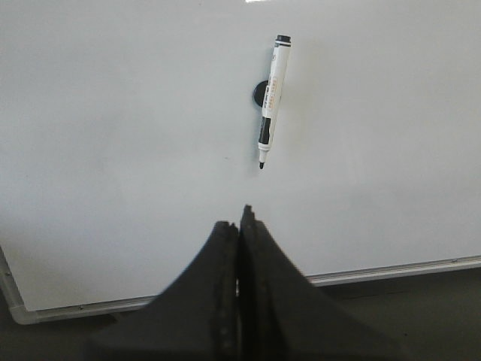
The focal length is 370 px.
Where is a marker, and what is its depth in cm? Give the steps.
Position in the image: (282, 41)
Edges: (259, 165), (284, 35)
Span in the image = √((284 − 259)² + (165 − 35)²) = 132 px
Physical span ≈ 13.5 cm
Distance = focal length × physical span ÷ span in the image = 370 × 13.5 ÷ 132 = 37.8 cm
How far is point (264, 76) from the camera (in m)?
0.386
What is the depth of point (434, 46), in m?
0.383
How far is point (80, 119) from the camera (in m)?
0.392
